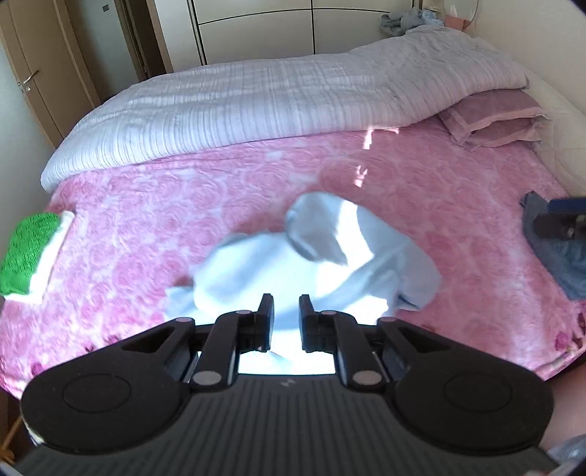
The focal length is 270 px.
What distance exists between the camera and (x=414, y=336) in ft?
0.266

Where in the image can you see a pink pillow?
(491, 117)

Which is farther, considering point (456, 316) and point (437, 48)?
point (437, 48)

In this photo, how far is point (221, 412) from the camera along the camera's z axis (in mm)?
49

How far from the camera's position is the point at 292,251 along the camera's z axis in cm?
41.7

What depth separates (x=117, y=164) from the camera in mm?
810

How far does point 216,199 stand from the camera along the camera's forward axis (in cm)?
70.1

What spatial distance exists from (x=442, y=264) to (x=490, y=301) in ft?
0.490

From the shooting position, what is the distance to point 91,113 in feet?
2.919

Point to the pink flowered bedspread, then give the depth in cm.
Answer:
[147,205], 71.2 cm

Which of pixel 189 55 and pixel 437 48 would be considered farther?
pixel 189 55

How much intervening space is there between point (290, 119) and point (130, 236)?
567 millimetres

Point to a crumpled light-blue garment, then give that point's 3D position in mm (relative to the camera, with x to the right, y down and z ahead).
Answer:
(256, 271), at (-46, 54, 420)

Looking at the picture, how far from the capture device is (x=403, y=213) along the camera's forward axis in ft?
2.062

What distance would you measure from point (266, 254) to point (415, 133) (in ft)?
2.376

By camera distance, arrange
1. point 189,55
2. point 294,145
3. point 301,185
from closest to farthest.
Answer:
point 301,185 → point 294,145 → point 189,55

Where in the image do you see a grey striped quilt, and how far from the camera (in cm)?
(275, 103), 77.2 cm

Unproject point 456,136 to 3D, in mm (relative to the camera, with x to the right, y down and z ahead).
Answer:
(582, -344, 752)

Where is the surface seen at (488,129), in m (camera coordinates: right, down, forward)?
(0.712, -0.379, 0.710)

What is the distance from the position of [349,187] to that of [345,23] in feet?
5.619

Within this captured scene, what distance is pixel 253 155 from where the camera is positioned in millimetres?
787
